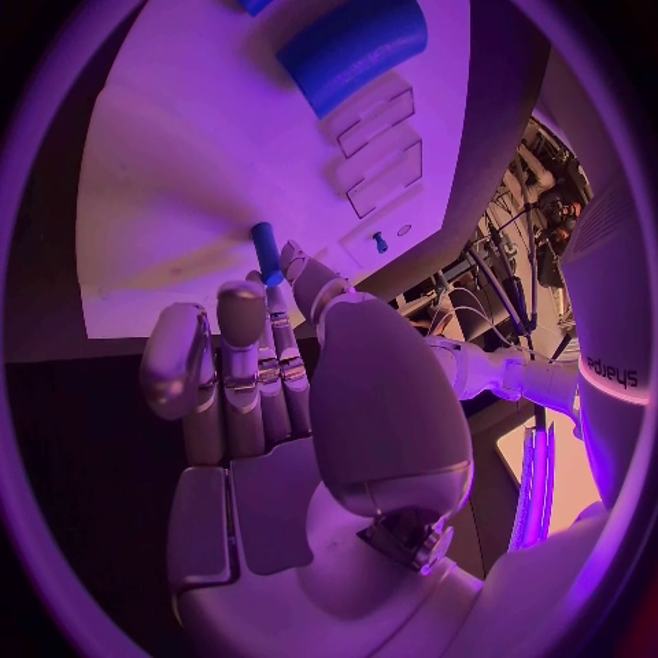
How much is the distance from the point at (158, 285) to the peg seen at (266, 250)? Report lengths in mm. roughly 111 millimetres
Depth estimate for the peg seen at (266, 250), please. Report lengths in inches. Around 4.8 inches.
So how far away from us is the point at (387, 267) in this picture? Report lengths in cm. The point at (387, 267) sits about 35.9 centimetres away.
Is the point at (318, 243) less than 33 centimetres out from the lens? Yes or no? Yes.
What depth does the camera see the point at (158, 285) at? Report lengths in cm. The point at (158, 285) sits about 12.6 centimetres away.
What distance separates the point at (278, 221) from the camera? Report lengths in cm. 14.6 centimetres from the camera.
